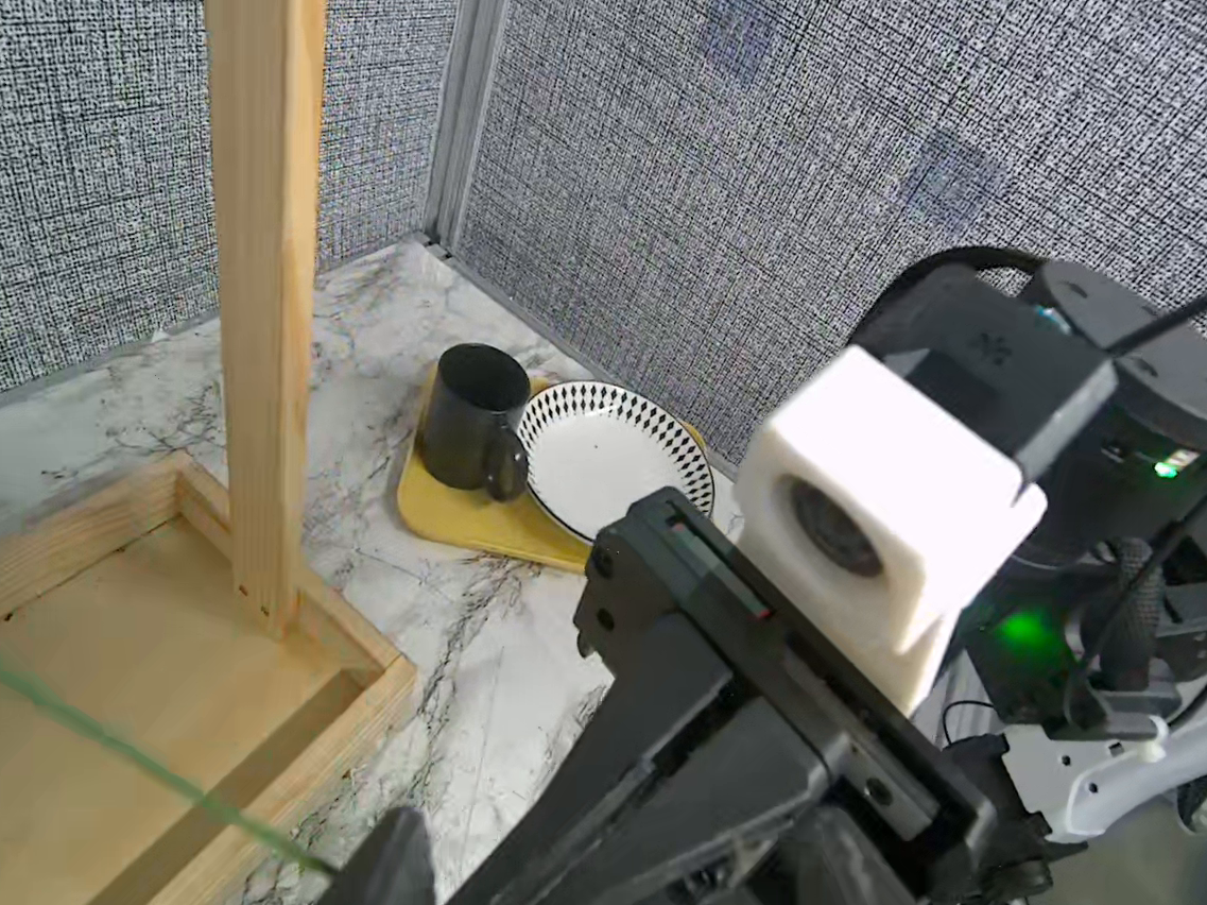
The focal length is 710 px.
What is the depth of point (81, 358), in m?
0.606
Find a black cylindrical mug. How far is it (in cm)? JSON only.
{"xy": [473, 454], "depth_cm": 59.9}
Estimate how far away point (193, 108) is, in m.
0.586
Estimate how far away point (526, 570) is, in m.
0.604
